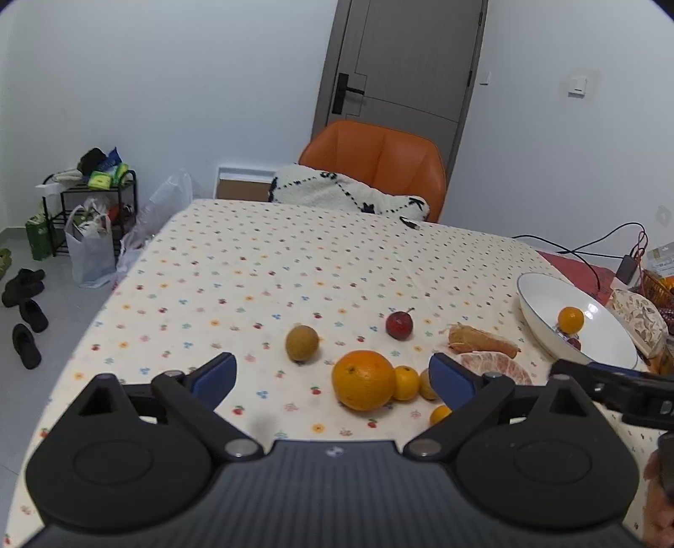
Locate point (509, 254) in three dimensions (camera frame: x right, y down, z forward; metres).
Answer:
(0.350, -0.054, 0.554)

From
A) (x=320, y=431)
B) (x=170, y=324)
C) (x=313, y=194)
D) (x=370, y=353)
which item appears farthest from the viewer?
(x=313, y=194)

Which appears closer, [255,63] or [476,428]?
[476,428]

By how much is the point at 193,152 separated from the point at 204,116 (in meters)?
0.214

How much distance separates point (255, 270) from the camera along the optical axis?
0.337 m

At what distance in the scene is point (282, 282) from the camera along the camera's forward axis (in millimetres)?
327

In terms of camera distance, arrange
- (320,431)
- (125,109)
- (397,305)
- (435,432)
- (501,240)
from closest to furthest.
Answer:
(435,432), (320,431), (397,305), (501,240), (125,109)

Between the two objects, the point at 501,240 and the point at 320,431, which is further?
the point at 501,240

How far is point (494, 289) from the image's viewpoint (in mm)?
406

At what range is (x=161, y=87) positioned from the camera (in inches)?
50.24

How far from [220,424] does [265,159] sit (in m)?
1.744

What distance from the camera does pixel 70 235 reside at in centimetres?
117.5

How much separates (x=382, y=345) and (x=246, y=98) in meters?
1.627

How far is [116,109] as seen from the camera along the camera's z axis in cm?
126.8

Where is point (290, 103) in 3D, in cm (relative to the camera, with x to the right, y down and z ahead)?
(-23.6, -95.5, 147.8)

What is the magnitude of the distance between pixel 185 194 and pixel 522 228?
62.93 inches

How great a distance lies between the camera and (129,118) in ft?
4.331

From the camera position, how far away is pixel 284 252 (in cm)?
38.3

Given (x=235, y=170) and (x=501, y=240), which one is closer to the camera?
(x=501, y=240)

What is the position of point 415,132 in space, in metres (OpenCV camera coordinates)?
(0.481, -0.875, 1.647)

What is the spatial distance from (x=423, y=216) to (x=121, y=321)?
33.07 inches

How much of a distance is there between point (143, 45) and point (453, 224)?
6.954 feet

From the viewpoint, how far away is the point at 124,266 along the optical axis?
127.7 centimetres
